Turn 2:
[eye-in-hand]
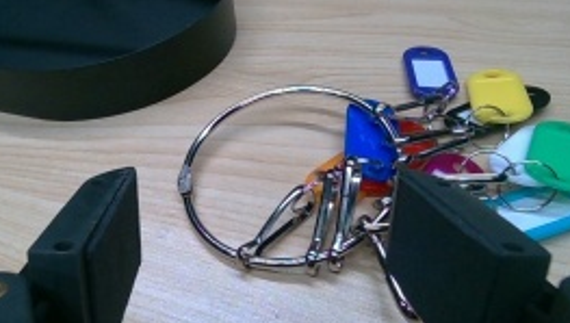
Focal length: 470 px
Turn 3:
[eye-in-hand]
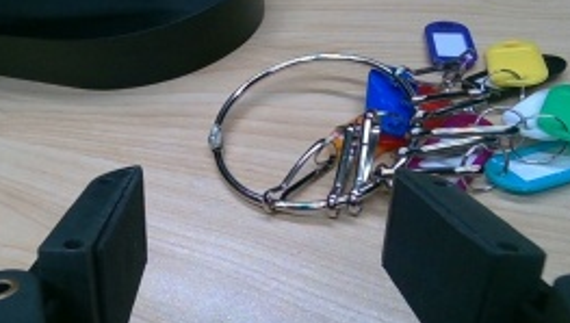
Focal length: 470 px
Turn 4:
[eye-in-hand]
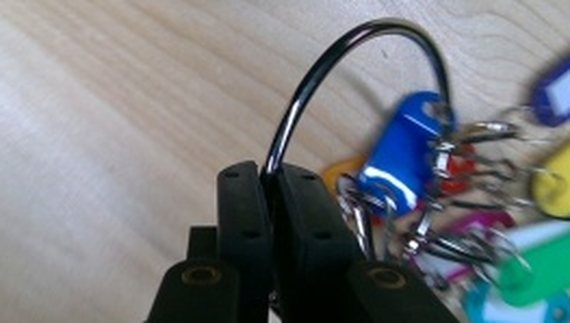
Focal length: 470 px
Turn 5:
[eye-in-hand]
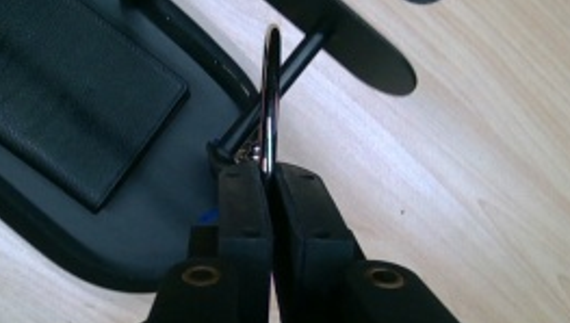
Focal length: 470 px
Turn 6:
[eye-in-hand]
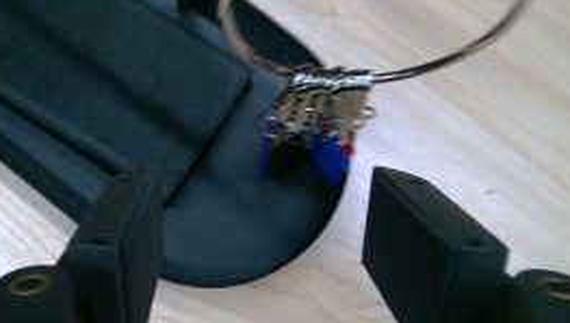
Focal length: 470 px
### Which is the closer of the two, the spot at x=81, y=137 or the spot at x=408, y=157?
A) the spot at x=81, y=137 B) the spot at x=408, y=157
A)

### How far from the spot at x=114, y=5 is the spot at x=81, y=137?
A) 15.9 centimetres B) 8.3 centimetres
B)

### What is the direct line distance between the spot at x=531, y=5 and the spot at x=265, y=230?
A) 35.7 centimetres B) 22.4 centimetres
B)

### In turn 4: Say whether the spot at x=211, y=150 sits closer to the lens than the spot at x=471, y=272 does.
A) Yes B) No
A)

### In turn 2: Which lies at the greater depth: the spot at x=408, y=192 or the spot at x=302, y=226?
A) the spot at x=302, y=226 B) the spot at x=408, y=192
A)

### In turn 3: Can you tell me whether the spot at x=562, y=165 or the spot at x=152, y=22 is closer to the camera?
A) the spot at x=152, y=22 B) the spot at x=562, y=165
B)

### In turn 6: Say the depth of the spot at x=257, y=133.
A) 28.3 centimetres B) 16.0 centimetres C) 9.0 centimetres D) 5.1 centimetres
A)

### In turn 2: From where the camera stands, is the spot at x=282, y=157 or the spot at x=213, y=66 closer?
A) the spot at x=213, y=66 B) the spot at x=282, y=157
B)

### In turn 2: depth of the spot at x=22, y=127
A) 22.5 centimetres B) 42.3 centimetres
A)

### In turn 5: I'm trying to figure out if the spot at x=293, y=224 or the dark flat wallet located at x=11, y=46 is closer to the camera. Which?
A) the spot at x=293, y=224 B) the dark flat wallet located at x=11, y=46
A)

